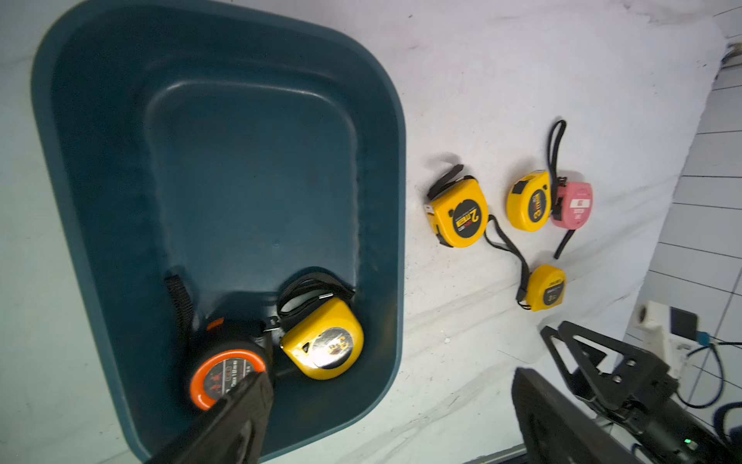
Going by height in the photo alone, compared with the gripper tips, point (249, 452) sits lower.
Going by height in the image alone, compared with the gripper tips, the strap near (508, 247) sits higher.
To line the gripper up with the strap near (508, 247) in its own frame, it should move 159 mm to the right and 74 mm down.
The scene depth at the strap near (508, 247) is 325 mm.
